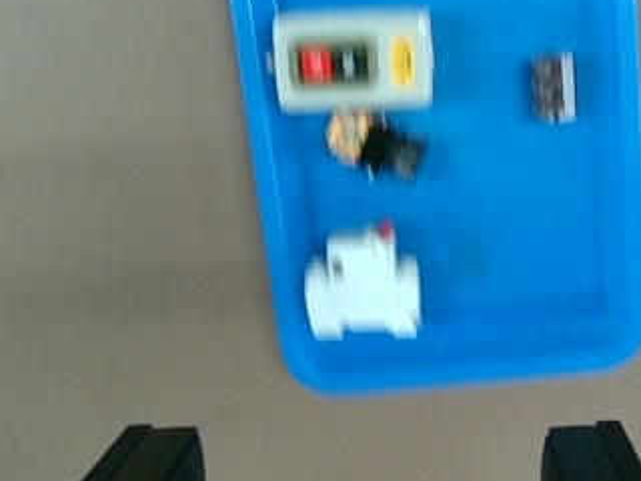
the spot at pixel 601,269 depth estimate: 21.6 in.
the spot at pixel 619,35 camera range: 18.8 in.
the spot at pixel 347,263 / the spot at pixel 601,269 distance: 7.3 in.
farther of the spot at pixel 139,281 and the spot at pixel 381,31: The spot at pixel 139,281.
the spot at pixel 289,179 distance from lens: 21.4 in.
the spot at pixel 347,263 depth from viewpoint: 21.1 in.
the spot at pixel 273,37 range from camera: 20.4 in.
